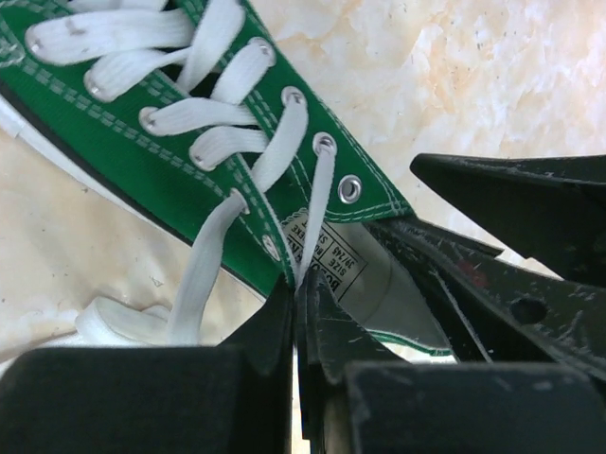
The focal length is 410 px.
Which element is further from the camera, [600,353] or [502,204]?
[502,204]

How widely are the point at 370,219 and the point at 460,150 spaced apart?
0.481 feet

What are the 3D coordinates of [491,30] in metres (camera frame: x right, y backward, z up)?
(0.116, -0.249, 0.121)

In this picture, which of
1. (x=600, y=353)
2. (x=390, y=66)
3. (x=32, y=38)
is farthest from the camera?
(x=390, y=66)

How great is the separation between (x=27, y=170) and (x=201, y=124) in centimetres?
8.1

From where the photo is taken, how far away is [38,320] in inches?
6.40

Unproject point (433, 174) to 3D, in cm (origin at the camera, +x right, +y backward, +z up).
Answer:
(5.4, -16.8, 2.2)

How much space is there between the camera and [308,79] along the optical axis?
0.644ft

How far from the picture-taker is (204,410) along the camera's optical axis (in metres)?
0.03

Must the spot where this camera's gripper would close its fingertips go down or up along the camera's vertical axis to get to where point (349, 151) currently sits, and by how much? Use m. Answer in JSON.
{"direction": "up", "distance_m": 0.044}

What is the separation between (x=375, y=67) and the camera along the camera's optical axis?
8.42 inches

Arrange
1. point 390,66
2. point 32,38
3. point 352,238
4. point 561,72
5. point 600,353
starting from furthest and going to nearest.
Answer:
1. point 561,72
2. point 390,66
3. point 352,238
4. point 32,38
5. point 600,353

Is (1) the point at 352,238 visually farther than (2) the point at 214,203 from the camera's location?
Yes

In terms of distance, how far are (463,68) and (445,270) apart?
172 mm

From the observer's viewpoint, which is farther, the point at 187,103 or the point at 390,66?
the point at 390,66

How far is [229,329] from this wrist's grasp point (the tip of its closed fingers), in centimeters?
7.7

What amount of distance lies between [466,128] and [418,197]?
55 mm

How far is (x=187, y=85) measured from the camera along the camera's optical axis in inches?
4.51

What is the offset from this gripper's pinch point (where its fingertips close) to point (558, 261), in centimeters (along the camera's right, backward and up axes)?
(9.6, -0.3, 0.6)

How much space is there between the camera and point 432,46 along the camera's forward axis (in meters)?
0.23

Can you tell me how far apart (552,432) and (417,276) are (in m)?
0.12

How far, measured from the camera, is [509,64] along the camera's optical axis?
26.4 cm

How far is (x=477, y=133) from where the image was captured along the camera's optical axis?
0.869ft

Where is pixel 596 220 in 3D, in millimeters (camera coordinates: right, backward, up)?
(91, -126, 2)

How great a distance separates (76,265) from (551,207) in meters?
0.18

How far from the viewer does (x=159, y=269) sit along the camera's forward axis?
182 millimetres

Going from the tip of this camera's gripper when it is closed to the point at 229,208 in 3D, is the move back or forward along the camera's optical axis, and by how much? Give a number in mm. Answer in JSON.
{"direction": "back", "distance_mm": 27}
